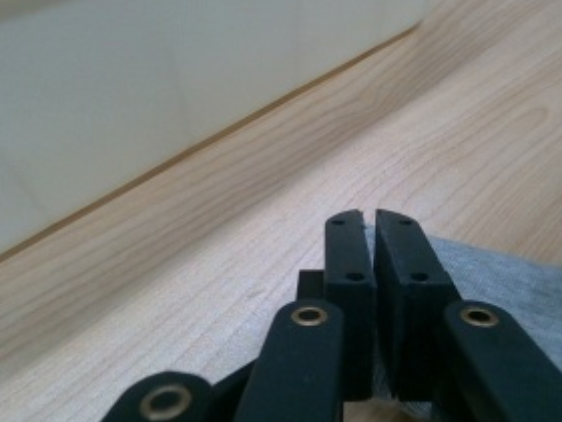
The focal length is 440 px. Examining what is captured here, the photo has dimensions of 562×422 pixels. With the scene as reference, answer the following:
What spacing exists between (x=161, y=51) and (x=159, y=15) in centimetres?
1.1

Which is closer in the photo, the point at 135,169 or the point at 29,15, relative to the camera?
the point at 29,15

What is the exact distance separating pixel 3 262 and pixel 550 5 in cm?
32.1

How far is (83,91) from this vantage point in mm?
134

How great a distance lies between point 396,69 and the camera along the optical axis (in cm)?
21.9

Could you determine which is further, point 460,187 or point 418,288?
point 460,187

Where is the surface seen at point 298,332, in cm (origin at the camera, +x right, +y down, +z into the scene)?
(0.3, 1.8, 6.5)

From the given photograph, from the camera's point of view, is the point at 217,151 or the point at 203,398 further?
the point at 217,151

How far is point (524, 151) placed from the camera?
17.5 cm

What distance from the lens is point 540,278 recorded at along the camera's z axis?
116mm

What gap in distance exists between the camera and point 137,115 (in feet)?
0.499

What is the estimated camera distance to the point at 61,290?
0.144m

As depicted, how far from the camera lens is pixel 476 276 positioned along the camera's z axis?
0.121 m

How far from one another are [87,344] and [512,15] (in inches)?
11.15

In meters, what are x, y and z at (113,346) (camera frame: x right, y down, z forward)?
(-0.048, 0.040, 0.130)

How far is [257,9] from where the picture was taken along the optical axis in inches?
6.27

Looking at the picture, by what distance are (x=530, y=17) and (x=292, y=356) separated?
0.280m

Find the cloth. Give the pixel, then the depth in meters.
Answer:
(520, 284), 0.115 meters
